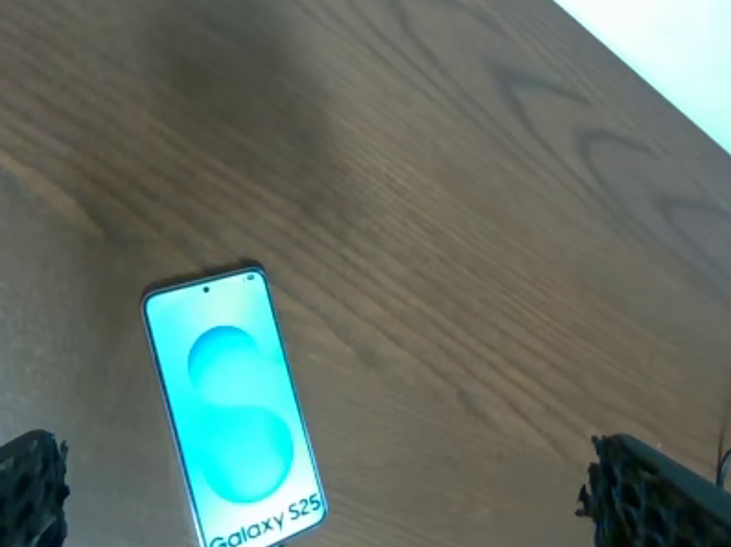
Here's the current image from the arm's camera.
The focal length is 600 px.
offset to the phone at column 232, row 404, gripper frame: 4.9 cm left; 13.6 cm down; 17.8 cm forward
